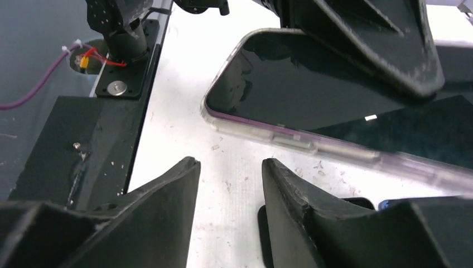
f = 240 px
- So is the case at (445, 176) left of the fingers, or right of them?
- Right, I think.
